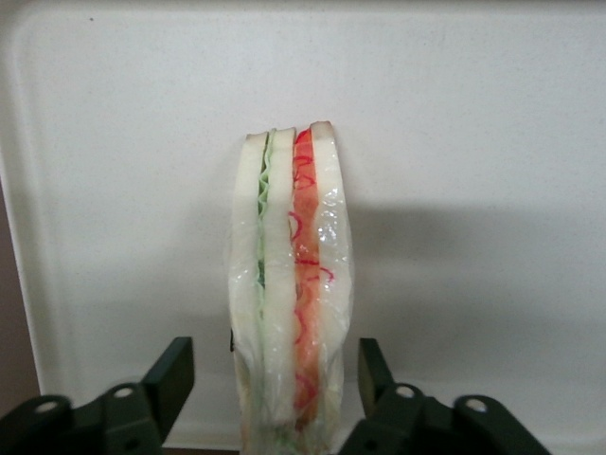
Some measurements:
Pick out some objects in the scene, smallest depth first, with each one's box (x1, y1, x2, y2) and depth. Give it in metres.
wrapped sandwich: [229, 122, 353, 455], 0.145 m
white plastic tray: [0, 0, 606, 455], 0.193 m

